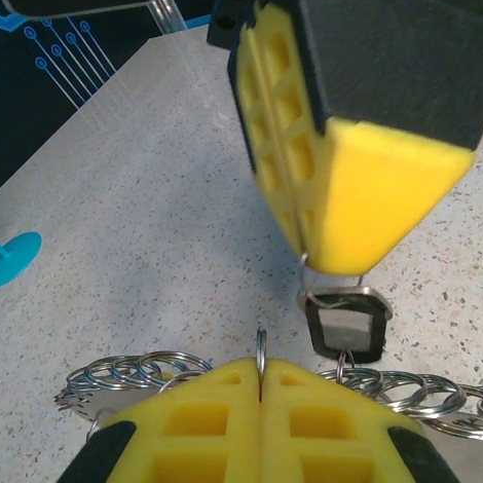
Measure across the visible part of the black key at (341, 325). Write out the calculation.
Actual size ~ 2.3 cm
Endpoints: (309, 328), (385, 323)
Size in pixels = sqrt((385 - 309)**2 + (328 - 323)**2) = 76 px
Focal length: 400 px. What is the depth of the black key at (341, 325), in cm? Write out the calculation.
Depth = focal length * actual size / size in pixels = 400 * 2.3 / 76 = 12.1 cm
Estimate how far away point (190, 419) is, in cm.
7.3
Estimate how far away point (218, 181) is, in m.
0.378
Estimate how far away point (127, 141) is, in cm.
51.3
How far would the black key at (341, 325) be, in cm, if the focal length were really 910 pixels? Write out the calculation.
Depth = focal length * actual size / size in pixels = 910 * 2.3 / 76 = 27.5 cm
